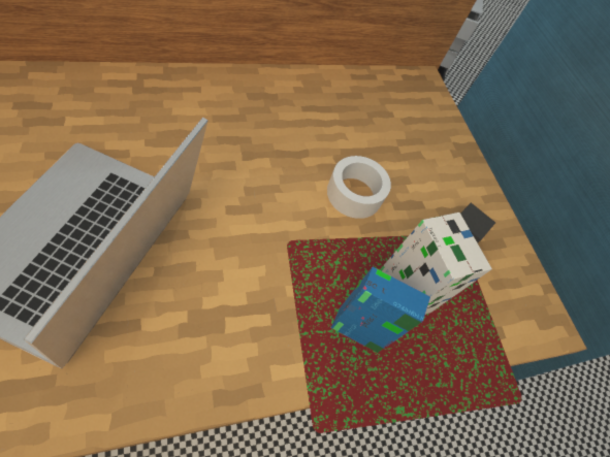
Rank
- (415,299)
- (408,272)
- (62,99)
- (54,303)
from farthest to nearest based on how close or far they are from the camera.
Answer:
(62,99)
(408,272)
(415,299)
(54,303)

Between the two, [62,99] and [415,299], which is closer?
[415,299]

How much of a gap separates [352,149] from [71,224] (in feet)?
1.737

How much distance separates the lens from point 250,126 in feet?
2.653

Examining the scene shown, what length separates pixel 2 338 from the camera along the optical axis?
522mm

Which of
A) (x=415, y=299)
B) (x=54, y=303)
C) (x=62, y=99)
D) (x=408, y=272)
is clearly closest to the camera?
(x=54, y=303)

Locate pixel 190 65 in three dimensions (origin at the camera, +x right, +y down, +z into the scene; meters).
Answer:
(-0.246, -0.351, 0.864)

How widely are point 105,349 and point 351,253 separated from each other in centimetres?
40.7

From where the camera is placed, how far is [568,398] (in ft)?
4.905

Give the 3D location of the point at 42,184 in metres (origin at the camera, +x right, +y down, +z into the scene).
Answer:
(-0.424, -0.072, 0.644)

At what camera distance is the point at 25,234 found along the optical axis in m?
0.597

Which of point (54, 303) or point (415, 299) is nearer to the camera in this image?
point (54, 303)

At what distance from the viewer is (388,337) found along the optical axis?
0.565 meters

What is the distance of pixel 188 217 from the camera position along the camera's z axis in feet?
2.226

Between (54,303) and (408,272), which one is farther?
(408,272)

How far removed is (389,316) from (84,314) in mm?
372

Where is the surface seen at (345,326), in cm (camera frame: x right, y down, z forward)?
(6.0, 14.6, 60.1)

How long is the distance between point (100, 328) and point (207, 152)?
1.181ft

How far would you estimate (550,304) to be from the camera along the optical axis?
28.78 inches

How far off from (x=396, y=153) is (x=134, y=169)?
0.514m

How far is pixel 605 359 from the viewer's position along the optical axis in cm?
160.9

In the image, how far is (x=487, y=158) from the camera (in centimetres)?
111.8

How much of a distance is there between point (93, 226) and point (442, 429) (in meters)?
1.266
